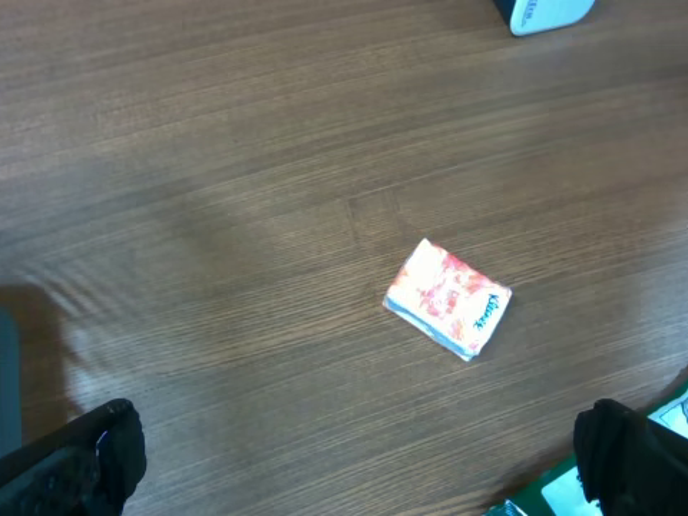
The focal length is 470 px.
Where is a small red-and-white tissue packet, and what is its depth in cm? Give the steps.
Location: (443, 295)
Edge pixels: (400, 270), (494, 328)
Apparent size = sqrt((494 - 400)^2 + (328 - 270)^2) = 110 px
True size ≈ 7.4 cm
Depth = focal length * true size / apparent size = 470 * 7.4 / 110 = 31.6 cm
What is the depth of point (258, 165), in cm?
37.1
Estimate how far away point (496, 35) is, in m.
0.437
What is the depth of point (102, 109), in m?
0.380
